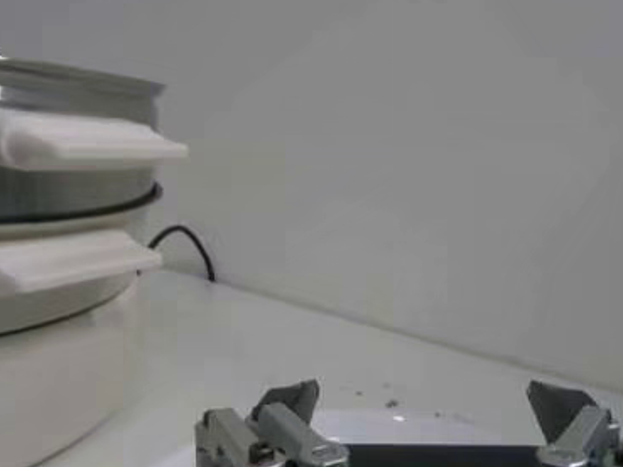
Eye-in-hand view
<question>Need the farther of the spot at (98,225) and the spot at (213,209) from the camera.</question>
<answer>The spot at (213,209)</answer>
<question>Need the farther of the spot at (43,75) and the spot at (600,390) from the camera.</question>
<answer>The spot at (600,390)</answer>
<question>Need the farther of the spot at (93,203) and the spot at (237,368) from the camera.</question>
<answer>The spot at (237,368)</answer>
<question>how far away is the spot at (215,344) from the camera in this shot</question>
<answer>0.521 meters</answer>
<question>From the spot at (93,203), how far is the spot at (98,225)?</question>
<answer>0.012 meters</answer>
<question>How far is the spot at (215,344) to the spot at (600,390)?</question>
<answer>0.377 meters</answer>
<question>What distance separates the spot at (213,209) from the spot at (237,368)?</question>
<answer>0.249 meters</answer>
